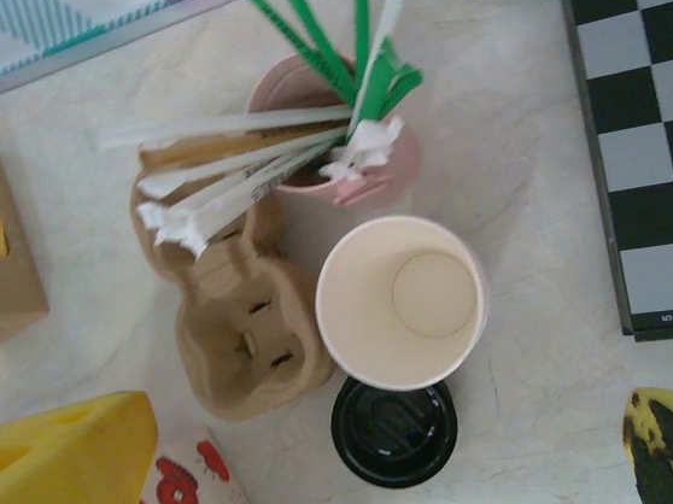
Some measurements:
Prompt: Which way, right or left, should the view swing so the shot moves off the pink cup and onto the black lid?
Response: Right.

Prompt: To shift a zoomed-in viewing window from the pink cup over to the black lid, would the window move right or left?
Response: Right.

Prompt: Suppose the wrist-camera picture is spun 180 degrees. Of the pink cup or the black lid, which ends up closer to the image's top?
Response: The black lid.

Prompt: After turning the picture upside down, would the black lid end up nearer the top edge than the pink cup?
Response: Yes.

